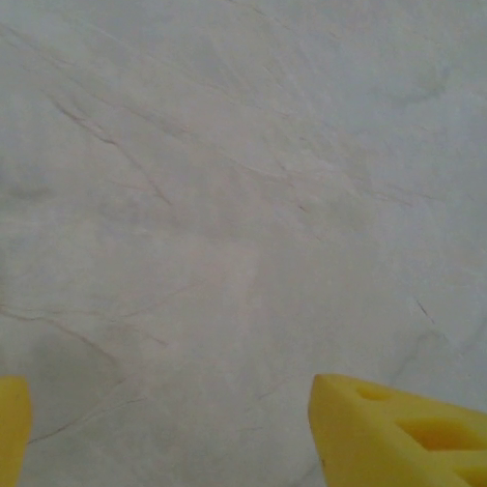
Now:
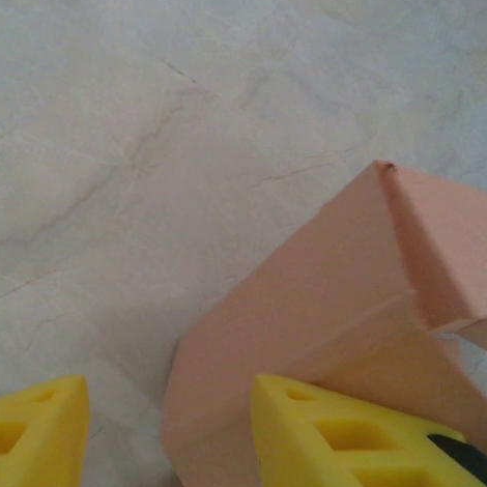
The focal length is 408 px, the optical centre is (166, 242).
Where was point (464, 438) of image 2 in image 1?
on the gripper
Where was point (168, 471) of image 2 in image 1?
out of view
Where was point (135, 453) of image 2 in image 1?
out of view
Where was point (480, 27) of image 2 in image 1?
out of view
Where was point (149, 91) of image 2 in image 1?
[394, 336]
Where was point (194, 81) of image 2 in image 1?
[431, 322]
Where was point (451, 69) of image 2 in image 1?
out of view
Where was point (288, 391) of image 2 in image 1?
on the gripper
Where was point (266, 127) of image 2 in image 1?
[476, 379]
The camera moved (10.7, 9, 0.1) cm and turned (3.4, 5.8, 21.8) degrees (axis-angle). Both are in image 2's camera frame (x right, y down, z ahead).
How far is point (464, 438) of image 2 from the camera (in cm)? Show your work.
Match in image 1: it moves with the camera, so can't triangulate
Depth by eye ≈ 7.3 cm
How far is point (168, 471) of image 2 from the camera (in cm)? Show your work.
Match in image 1: out of view, so can't triangulate
Depth by eye ≈ 14.4 cm
